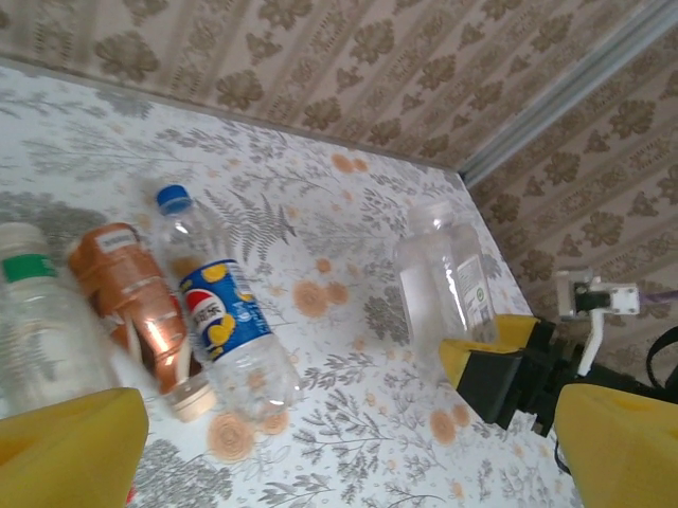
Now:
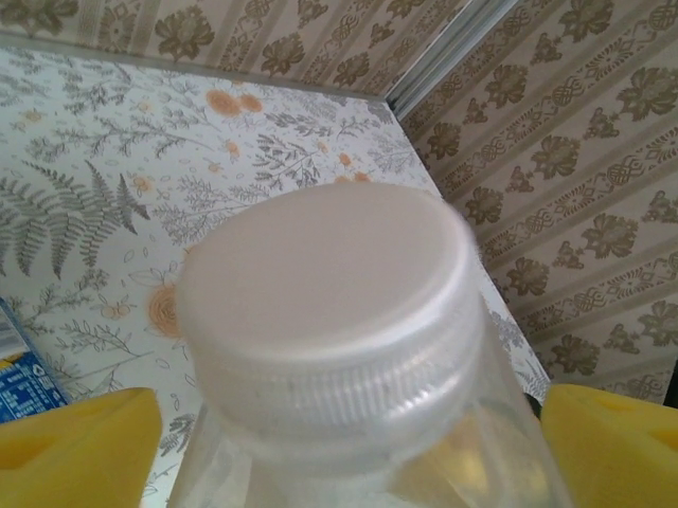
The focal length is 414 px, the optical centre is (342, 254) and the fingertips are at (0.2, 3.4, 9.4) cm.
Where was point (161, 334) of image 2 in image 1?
[301, 312]
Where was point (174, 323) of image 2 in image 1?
[309, 307]
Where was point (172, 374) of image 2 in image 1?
[307, 339]
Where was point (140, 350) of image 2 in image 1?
[289, 319]
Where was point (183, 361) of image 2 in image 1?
[313, 333]
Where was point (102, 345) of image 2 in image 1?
[268, 311]
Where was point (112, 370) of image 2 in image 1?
[274, 328]
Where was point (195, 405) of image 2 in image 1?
[320, 363]
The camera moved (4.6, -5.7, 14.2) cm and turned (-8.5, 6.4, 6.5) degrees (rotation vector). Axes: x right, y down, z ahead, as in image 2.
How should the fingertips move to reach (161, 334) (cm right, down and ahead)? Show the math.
Same point in image 1: (301, 312)
Lens distortion: small
Corrected for the turn = (301, 312) rotated by (8.5, -6.4, -6.5) degrees = (258, 258)
Parallax in x = 258 - 161 = 97 px
Pixels from centre = 258 - 342 = -84 px
Depth = (focal length × move right - pixels from centre × move ahead) / parallax = (414 × 4.6 - (-84) × 14.2) / 97 = (1904.4 - (-1192.8)) / 97 = 3097.2 / 97 = 31.9 cm
Right of the camera ≈ -14.1 cm
Down from the camera ≈ 6.2 cm
Offset = (right, down, depth) - fingertips = (-14.1, 6.2, 31.9) - (0.2, 3.4, 9.4) = (-14.3, 2.8, 22.5) cm
If I closed now, would that point be between the fingertips? no
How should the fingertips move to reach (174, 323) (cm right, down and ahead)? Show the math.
Same point in image 1: (309, 307)
Lens distortion: small
Corrected for the turn = (309, 307) rotated by (8.5, -6.4, -6.5) degrees = (265, 252)
Parallax in x = 265 - 174 = 91 px
Pixels from centre = 265 - 342 = -77 px
Depth = (focal length × move right - pixels from centre × move ahead) / parallax = (414 × 4.6 - (-77) × 14.2) / 91 = (1904.4 - (-1093.4)) / 91 = 2997.8 / 91 = 32.9 cm
Right of the camera ≈ -13.5 cm
Down from the camera ≈ 5.5 cm
Offset = (right, down, depth) - fingertips = (-13.5, 5.5, 32.9) - (0.2, 3.4, 9.4) = (-13.7, 2.1, 23.5) cm
If I closed now, would that point be between the fingertips? no
